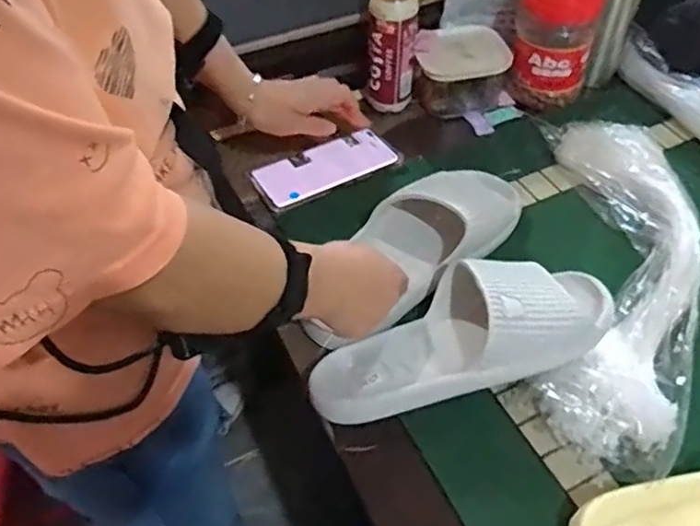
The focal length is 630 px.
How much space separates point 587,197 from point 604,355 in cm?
21.3

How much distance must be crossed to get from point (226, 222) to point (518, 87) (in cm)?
52.9

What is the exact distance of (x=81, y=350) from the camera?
0.401 metres

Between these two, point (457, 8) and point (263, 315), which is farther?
point (457, 8)

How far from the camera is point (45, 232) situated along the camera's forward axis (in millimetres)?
257

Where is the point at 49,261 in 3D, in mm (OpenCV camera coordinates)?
(-127, -1, 265)

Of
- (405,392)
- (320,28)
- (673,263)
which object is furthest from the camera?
(320,28)

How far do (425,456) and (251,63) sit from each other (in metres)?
0.462

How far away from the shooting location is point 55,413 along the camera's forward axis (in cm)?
40.4

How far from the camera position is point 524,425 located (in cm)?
51.6

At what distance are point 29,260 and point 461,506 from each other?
37.1 centimetres

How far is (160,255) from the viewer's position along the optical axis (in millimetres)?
300

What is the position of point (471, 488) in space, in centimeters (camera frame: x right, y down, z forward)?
(9.5, 17.8, 49.7)

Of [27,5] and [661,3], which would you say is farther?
[661,3]

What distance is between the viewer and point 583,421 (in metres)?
0.483

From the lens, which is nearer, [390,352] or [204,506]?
[390,352]

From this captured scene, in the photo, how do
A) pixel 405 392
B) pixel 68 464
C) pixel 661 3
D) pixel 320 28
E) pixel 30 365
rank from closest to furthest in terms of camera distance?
pixel 30 365 → pixel 68 464 → pixel 405 392 → pixel 320 28 → pixel 661 3

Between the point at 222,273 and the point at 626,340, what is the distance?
35.6 centimetres

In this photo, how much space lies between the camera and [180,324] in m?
0.364

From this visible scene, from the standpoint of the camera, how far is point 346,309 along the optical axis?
0.502 m

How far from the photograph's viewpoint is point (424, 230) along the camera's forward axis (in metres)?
0.615

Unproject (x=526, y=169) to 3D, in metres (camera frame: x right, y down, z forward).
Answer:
(0.195, -0.104, 0.702)

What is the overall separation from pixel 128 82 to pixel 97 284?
10.6 centimetres
